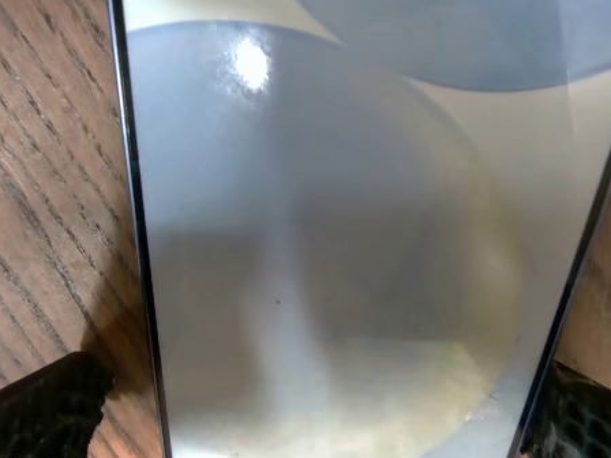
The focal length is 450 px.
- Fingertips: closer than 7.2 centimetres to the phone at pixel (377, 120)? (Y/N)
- Y
